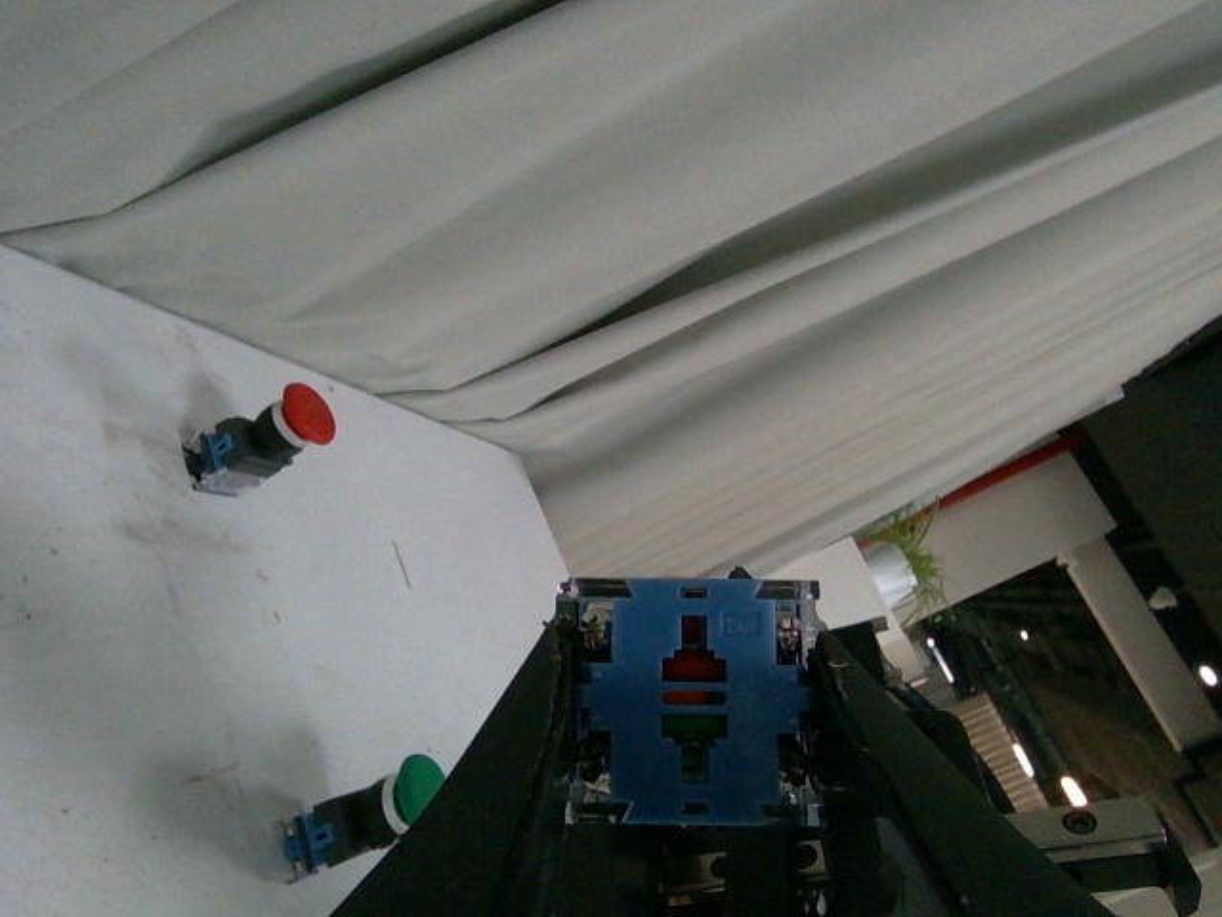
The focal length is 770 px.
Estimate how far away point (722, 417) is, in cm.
95.1
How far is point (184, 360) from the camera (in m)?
0.47
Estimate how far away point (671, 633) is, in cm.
9.2
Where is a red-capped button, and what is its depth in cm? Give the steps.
Position in the image: (270, 436)
Edge pixels: (192, 478), (328, 405)
Span in pixels = sqrt((328 - 192)^2 + (478 - 405)^2) = 154 px
True span ≈ 8.6 cm
Distance from the camera = focal length * true span / span in pixels = 770 * 8.6 / 154 = 43.0 cm
